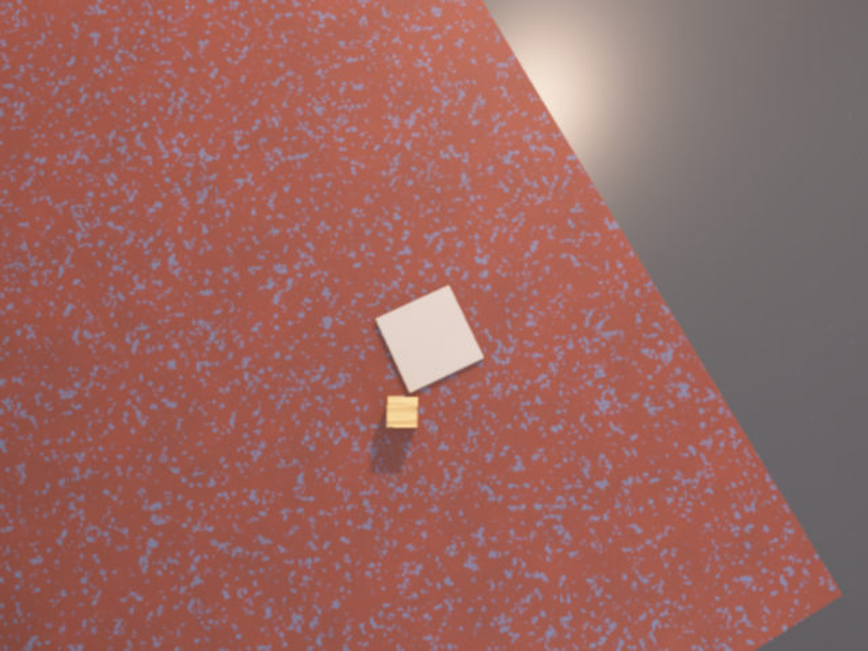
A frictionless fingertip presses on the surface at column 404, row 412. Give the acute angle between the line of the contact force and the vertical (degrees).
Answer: 0
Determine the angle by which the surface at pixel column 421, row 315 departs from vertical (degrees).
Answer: 90
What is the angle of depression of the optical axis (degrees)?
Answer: 82
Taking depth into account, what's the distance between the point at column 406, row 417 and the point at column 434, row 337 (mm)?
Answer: 104
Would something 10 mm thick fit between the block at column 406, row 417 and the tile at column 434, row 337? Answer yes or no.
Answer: no
